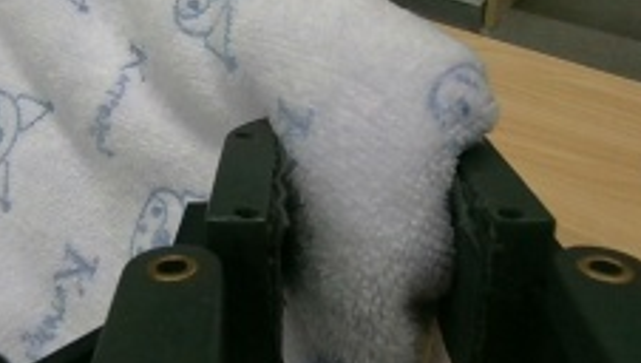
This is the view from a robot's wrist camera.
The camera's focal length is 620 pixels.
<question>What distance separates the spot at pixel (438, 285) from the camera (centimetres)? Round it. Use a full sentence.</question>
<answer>Measured from the camera, the spot at pixel (438, 285) is 9 cm away.</answer>
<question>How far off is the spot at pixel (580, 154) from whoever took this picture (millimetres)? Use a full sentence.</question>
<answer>Relative to the camera, the spot at pixel (580, 154) sits at a depth of 419 mm.</answer>
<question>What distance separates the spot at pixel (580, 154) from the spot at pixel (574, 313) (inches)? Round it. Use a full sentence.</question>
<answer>Taking depth into account, the spot at pixel (580, 154) and the spot at pixel (574, 313) are 15 in apart.</answer>
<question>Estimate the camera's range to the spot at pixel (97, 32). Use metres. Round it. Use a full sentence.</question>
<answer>The range from the camera to the spot at pixel (97, 32) is 0.13 m.</answer>
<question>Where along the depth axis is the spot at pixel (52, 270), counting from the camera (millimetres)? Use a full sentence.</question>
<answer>The distance from the camera to the spot at pixel (52, 270) is 119 mm.</answer>
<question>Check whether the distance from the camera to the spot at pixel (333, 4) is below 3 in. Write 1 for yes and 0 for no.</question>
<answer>0</answer>
